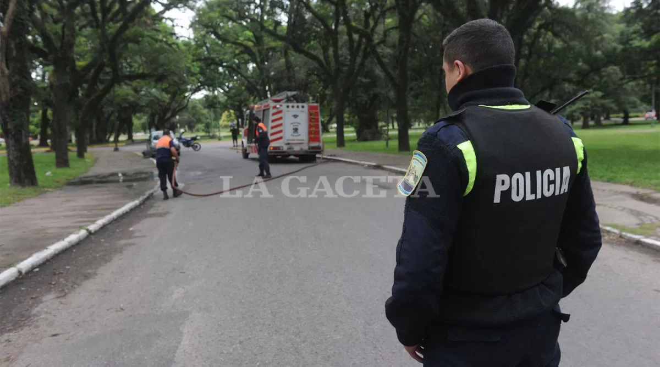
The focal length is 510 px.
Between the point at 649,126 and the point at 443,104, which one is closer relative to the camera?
the point at 443,104

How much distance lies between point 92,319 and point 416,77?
32186mm

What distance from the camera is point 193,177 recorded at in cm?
1886

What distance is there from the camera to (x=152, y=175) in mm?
19875

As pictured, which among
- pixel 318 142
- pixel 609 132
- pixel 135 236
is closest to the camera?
pixel 135 236

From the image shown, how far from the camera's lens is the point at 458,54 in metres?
1.91

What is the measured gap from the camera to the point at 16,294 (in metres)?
5.75

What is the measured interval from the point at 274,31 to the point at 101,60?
11230 millimetres

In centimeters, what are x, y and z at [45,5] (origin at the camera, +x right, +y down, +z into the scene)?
(-1280, -801, 2298)

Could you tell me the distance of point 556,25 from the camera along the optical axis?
26469mm

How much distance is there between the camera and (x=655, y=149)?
65.5 feet

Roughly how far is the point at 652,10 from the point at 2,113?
22128mm

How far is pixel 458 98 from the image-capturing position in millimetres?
1924

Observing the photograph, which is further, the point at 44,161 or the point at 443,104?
the point at 443,104

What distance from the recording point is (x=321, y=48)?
119 feet

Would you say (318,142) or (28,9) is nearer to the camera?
(28,9)

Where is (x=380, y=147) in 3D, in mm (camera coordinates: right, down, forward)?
(3028, -2151, 30688)

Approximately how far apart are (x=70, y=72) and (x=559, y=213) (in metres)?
24.6

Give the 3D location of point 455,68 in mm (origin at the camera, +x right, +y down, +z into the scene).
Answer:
(475, -434, 1926)

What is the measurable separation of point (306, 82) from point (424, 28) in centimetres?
1094

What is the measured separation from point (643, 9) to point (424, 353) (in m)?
22.1

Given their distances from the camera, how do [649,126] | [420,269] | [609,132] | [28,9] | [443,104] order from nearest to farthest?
[420,269] < [28,9] < [443,104] < [609,132] < [649,126]

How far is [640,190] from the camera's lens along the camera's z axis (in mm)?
11164
